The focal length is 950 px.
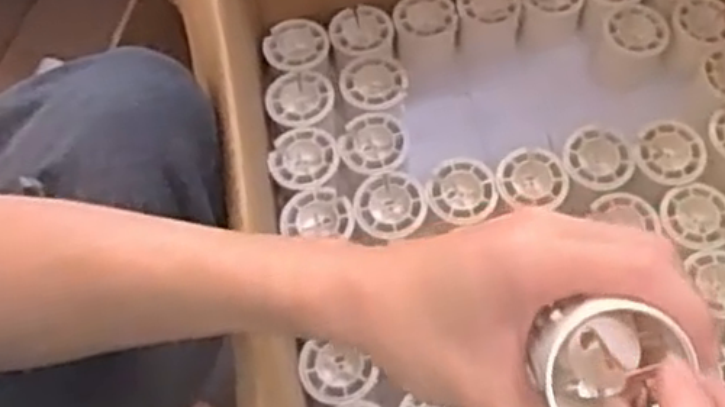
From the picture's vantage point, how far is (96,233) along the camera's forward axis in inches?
15.81

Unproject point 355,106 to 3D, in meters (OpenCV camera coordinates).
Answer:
(-0.005, -0.080, 0.764)

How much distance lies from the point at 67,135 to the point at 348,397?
290 millimetres

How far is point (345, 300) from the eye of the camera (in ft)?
1.188

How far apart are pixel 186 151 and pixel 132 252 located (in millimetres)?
92

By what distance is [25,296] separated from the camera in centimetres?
40.0

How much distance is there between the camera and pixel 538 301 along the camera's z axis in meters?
0.334

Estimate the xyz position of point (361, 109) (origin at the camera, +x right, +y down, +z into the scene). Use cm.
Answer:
(0.0, -7.7, 76.2)

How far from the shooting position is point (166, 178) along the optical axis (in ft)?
1.532

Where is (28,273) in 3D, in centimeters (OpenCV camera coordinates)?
(-13.4, 2.7, 39.6)

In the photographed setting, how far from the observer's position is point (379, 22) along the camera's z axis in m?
0.804

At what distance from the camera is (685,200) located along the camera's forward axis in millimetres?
707

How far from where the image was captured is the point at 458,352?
34.8 cm

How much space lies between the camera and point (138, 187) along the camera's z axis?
46.3cm
